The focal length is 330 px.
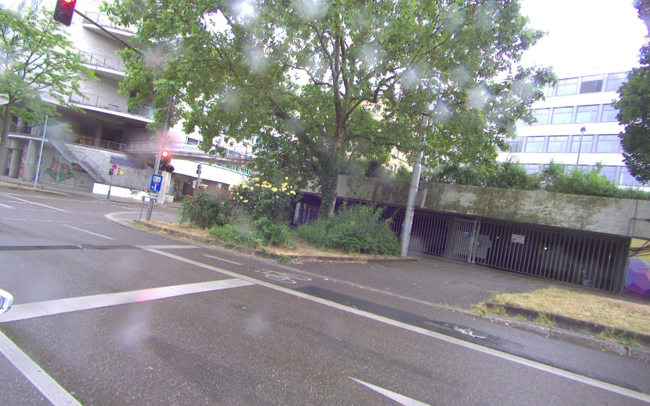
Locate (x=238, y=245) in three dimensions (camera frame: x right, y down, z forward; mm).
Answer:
(-2770, 1024, 10505)

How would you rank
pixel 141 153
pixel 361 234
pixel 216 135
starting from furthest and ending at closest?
pixel 141 153
pixel 216 135
pixel 361 234

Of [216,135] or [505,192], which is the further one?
[216,135]

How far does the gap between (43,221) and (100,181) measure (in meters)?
29.6

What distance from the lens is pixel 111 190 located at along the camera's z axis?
3536 cm

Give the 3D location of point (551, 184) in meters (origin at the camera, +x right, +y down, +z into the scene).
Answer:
(11.11, -1.32, 16.46)

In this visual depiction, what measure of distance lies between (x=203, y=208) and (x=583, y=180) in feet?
56.3

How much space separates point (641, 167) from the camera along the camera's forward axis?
9.38 metres

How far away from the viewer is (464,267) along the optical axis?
16.0 metres

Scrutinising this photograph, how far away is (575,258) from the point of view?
41.5m

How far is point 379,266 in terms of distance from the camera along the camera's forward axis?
1160 centimetres

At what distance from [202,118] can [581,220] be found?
19.9 meters

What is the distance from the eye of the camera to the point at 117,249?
8.06m

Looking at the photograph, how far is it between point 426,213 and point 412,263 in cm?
1059

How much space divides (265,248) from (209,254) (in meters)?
1.63

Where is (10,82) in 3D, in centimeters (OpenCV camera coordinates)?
(-2136, -844, 2260)

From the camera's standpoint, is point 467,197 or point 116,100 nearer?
point 467,197

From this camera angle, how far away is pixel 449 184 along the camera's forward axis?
1899 centimetres

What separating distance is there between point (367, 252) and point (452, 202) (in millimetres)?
7660

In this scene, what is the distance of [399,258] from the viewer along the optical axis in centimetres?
1407

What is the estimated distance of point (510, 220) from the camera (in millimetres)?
16662

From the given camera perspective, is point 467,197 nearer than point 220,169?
Yes

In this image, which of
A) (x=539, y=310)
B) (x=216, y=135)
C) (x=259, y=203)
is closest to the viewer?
(x=539, y=310)
